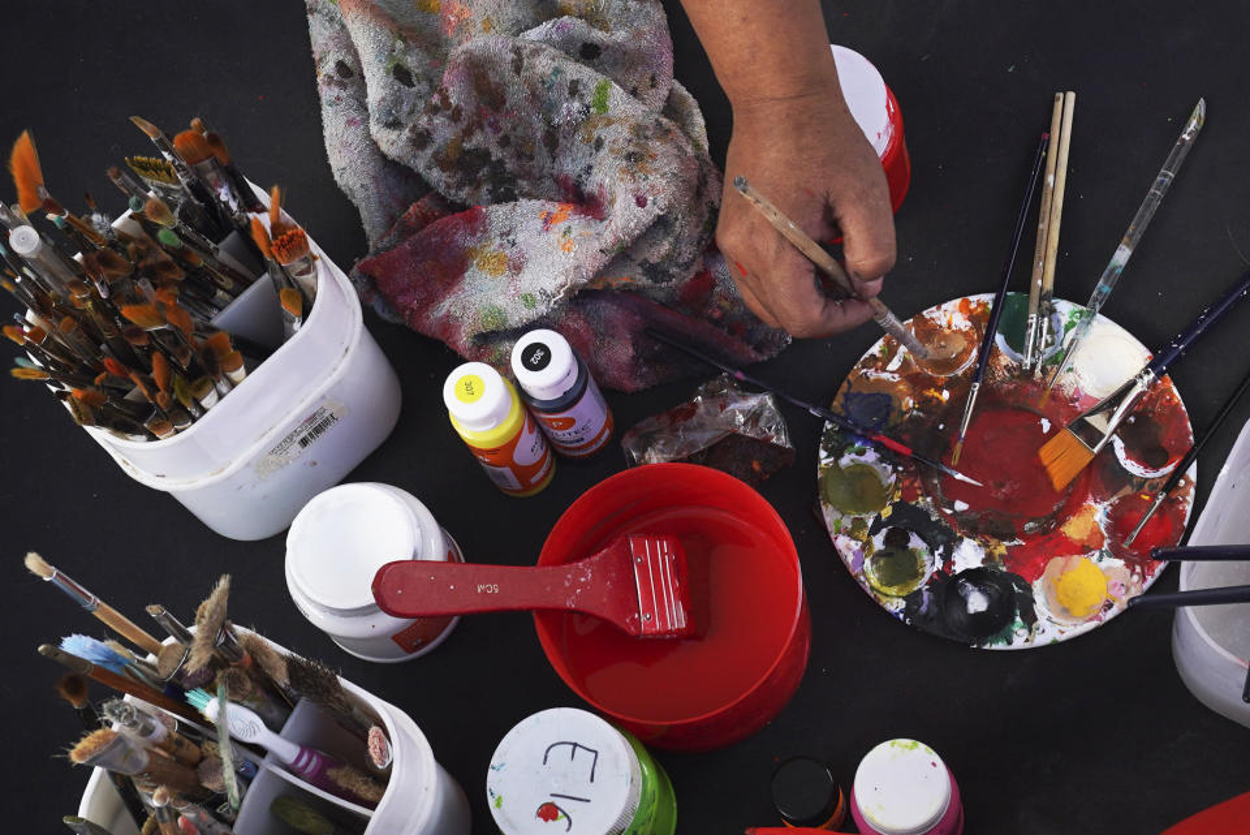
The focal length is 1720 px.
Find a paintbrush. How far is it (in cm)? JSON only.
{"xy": [998, 302], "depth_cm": 85.1}
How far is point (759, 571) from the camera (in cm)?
81.5
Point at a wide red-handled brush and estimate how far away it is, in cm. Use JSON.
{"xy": [577, 586], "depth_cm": 78.5}
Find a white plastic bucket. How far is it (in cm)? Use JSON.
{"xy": [395, 813], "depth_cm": 73.4}
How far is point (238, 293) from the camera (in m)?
0.822
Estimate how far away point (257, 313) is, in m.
0.824
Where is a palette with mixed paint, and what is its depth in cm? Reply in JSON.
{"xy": [1017, 511], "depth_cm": 82.3}
